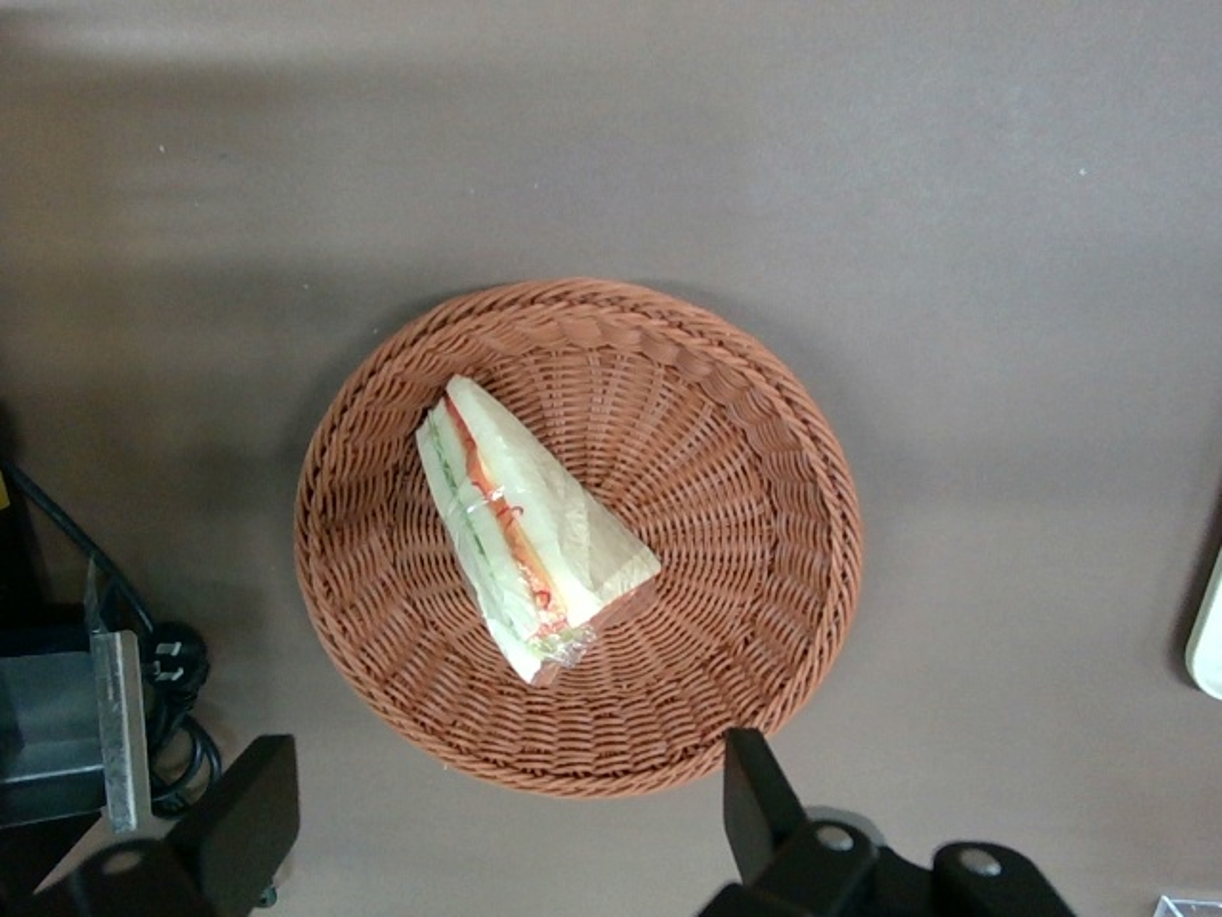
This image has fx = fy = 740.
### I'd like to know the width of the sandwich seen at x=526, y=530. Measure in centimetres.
7.1 cm

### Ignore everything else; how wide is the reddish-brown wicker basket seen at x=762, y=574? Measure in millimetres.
289 mm

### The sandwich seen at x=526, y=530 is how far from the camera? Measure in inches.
12.8 in

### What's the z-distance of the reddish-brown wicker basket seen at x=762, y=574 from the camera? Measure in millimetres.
421 mm

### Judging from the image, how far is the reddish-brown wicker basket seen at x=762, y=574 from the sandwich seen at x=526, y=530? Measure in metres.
0.159 m

